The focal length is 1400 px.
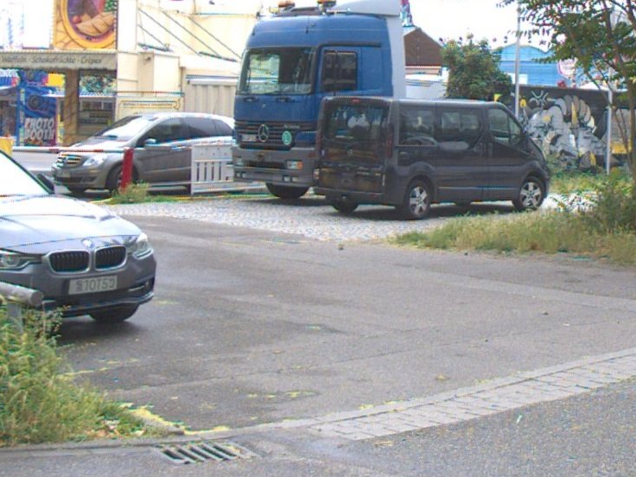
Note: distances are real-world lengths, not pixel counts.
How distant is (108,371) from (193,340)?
137 cm

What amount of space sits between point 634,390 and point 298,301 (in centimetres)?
460

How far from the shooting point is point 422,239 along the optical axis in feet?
61.9

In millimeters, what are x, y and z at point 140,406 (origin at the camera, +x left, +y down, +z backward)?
(1032, 931, -8357)

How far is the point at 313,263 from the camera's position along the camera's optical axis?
15.9 metres

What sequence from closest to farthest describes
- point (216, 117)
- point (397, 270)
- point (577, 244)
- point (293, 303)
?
point (293, 303) → point (397, 270) → point (577, 244) → point (216, 117)

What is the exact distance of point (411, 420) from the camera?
803 centimetres

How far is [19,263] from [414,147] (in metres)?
13.3

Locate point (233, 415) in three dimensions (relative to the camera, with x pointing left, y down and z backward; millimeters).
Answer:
(489, 985, -8350)

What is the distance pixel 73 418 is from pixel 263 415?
3.76 ft

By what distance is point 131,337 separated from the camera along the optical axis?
1084cm

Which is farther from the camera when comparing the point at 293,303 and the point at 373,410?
the point at 293,303

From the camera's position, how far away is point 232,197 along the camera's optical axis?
28079mm

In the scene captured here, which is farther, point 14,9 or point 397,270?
point 14,9

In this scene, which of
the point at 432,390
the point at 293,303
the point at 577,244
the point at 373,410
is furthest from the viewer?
the point at 577,244

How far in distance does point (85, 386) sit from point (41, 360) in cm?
27

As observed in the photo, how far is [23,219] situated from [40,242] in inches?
13.8

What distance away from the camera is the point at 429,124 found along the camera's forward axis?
2508 centimetres

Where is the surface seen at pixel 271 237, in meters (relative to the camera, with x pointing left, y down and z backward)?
(0.63, -0.02, -19.33)

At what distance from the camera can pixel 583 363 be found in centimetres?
958

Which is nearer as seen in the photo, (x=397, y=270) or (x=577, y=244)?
(x=397, y=270)

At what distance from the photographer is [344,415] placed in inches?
330

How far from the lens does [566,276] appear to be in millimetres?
14637
